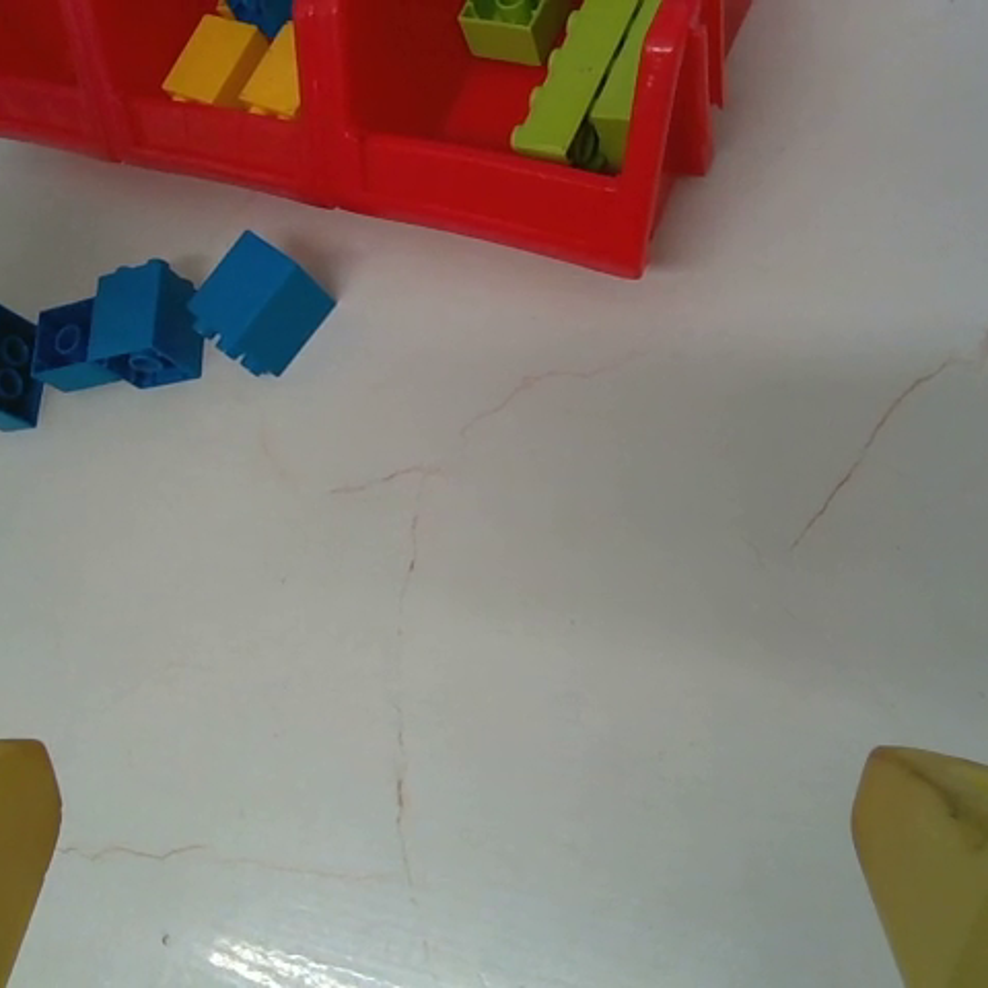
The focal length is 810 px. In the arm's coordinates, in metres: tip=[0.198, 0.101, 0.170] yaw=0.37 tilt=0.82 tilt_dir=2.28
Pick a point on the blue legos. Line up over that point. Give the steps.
Blue legos: at (140, 330)
Going straight down, the gripper lands at: (636, 759)
Offset right in the image: about -0.175 m
Offset up in the image: about 0.157 m
Image right, in the arm's axes = (cos(yaw), sin(yaw)) = (cos(0.37), sin(0.37)) = (0.932, 0.362)
Image up, in the arm's axes = (-sin(yaw), cos(yaw)) = (-0.362, 0.932)
Move = offset right * image right + offset up * image up = -0.175 * (0.932, 0.362) + 0.157 * (-0.362, 0.932) = (-0.220, 0.083) m
Goal = tip + move = (0.198, 0.101) + (-0.220, 0.083) = (-0.022, 0.184) m
Length of the move = sqrt((-0.220)^2 + 0.083^2) = 0.235 m
Lined up to begin with (within 0.02 m)? 0.235 >= 0.02, so no
